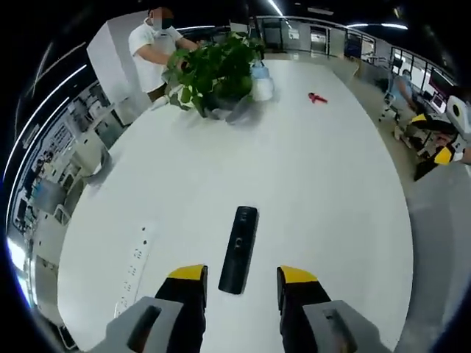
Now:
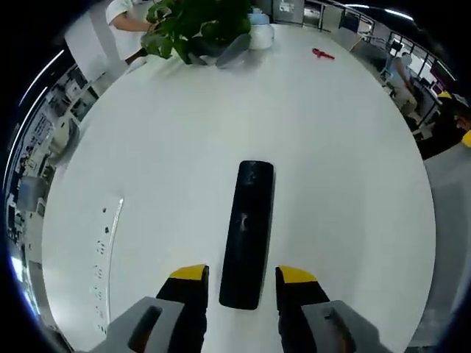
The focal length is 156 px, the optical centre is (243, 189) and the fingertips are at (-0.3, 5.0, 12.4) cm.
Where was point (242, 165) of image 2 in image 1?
[239, 208]
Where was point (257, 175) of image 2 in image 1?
[247, 215]
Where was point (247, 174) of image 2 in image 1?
[241, 215]
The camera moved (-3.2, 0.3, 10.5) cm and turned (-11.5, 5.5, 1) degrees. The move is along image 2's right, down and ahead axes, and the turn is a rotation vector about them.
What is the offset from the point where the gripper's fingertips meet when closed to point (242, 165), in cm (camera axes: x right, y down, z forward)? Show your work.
Match in image 1: (239, 208)
Lens distortion: small
Corrected for the turn = (239, 208) rotated by (11.5, -5.5, -1) degrees = (224, 177)
Disparity in x = 224 − 242 = -18 px
Pixels from centre = 224 − 243 = -19 px
Depth = (focal length × move right − pixels from centre × move ahead) / disparity = (156 × (-3.2) − (-19) × 10.5) / (-18) = (-499.2 − (-199.5)) / (-18) = -299.7 / (-18) = 16.6 cm
Right of the camera = (x − centre x) × depth / focal length = (242 − 243) × 16.6 / 156 = -0.1 cm
Down from the camera = (y − centre y) × depth / focal length = (165 − 189) × 16.6 / 156 = -2.6 cm
From the fingertips = (right, down, depth) − fingertips = (-0.1, -2.6, 16.6) − (-0.3, 5.0, 12.4) = (0.2, -7.6, 4.2) cm
Between the fingers? no
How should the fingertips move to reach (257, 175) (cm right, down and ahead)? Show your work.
Match in image 1: (247, 215)
Lens distortion: small
Corrected for the turn = (247, 215) rotated by (11.5, -5.5, -1) degrees = (232, 184)
Disparity in x = 232 − 257 = -25 px
Pixels from centre = 232 − 243 = -11 px
Depth = (focal length × move right − pixels from centre × move ahead) / disparity = (156 × (-3.2) − (-11) × 10.5) / (-25) = (-499.2 − (-115.5)) / (-25) = -383.7 / (-25) = 15.3 cm
Right of the camera = (x − centre x) × depth / focal length = (257 − 243) × 15.3 / 156 = 1.4 cm
Down from the camera = (y − centre y) × depth / focal length = (175 − 189) × 15.3 / 156 = -1.4 cm
From the fingertips = (right, down, depth) − fingertips = (1.4, -1.4, 15.3) − (-0.3, 5.0, 12.4) = (1.7, -6.4, 2.9) cm
Between the fingers? no
